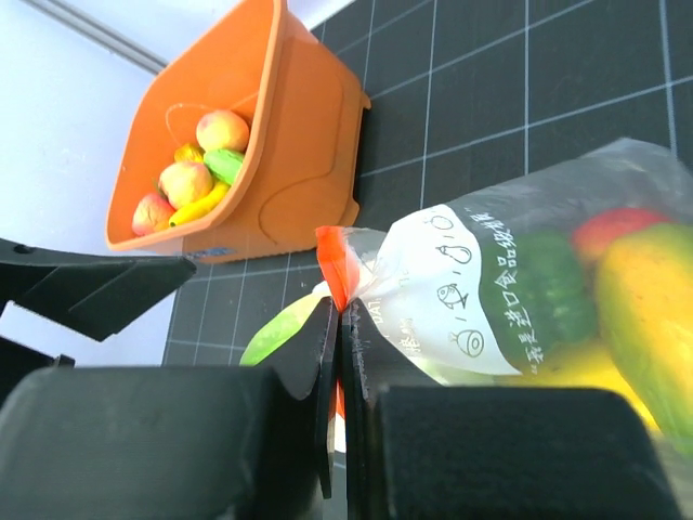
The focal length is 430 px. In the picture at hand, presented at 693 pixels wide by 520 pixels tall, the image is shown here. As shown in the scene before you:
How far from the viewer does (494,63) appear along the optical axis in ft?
1.385

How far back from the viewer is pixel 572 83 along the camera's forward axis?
0.361 meters

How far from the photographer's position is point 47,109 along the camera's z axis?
699 mm

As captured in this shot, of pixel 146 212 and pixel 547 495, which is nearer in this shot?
pixel 547 495

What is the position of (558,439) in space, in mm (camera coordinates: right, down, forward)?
(18, 15, 35)

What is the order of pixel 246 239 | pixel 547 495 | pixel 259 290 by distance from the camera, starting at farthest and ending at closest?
pixel 259 290 → pixel 246 239 → pixel 547 495

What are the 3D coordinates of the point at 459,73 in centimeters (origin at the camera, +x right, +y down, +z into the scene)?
(11.9, -19.9, 45.0)

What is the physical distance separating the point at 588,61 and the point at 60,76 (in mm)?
796

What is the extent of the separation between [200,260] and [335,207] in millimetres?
266

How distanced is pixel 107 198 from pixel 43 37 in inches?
11.01

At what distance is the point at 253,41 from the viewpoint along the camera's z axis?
529 mm

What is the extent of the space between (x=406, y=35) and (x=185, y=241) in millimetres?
368

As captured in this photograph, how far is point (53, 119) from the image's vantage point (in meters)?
0.704

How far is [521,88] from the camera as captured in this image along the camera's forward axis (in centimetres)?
39.4

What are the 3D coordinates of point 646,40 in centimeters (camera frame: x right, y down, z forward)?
(23.4, -17.1, 32.8)

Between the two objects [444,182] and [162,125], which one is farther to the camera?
[162,125]

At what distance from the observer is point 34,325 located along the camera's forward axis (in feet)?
2.169

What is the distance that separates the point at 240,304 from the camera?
2.050 ft

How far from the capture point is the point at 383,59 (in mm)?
542

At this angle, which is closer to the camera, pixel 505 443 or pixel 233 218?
pixel 505 443

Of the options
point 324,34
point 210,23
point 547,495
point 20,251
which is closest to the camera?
point 547,495

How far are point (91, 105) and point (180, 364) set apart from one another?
48.5 cm

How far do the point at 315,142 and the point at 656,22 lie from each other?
0.991 feet
